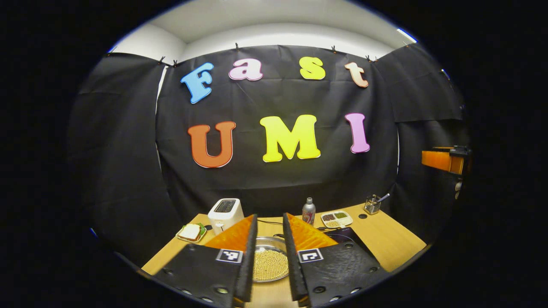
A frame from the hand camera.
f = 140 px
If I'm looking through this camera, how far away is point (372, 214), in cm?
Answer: 49.2 cm.
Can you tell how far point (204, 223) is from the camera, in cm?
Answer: 59.1 cm.
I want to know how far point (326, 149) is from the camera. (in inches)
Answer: 30.4 in.
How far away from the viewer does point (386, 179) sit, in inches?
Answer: 27.7 in.
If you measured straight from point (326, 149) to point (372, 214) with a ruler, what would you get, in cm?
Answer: 50.7 cm.
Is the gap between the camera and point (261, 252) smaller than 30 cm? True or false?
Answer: False.
